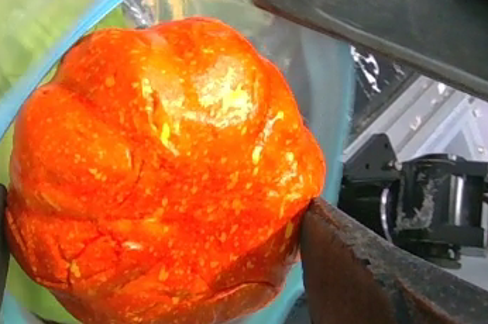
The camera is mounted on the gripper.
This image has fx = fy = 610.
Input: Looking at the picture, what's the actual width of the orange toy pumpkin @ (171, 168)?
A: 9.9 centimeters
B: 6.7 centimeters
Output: B
